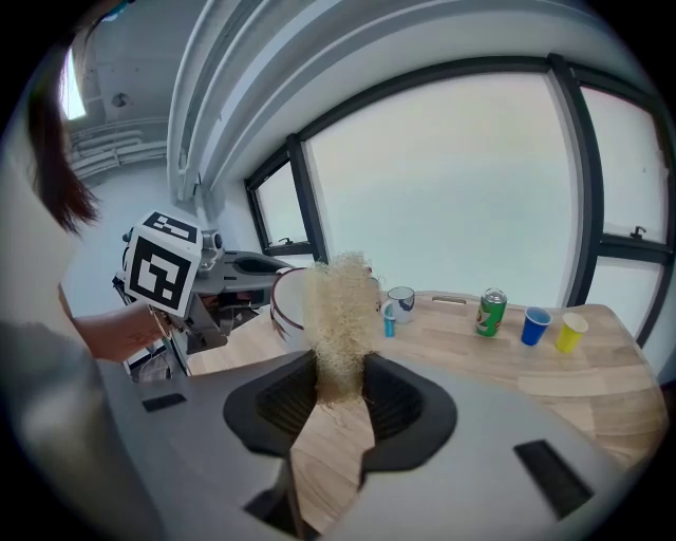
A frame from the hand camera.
Depth to the point at (204, 185), please. Use inches.
Answer:
62.7 inches
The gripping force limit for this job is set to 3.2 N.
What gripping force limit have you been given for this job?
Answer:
3.2 N
Which one is closer to the lens, the scrubber at pixel (340, 313) or the cup at pixel (286, 302), in this image?
Answer:
the scrubber
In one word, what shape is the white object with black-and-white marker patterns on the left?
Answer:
Cube
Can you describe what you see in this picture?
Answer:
My black-tipped gripper is holding a pale, fibrous scrubber near a wooden table with cups and a green can on it, in front of large frosted windows, with a person and another gripper device on the left.
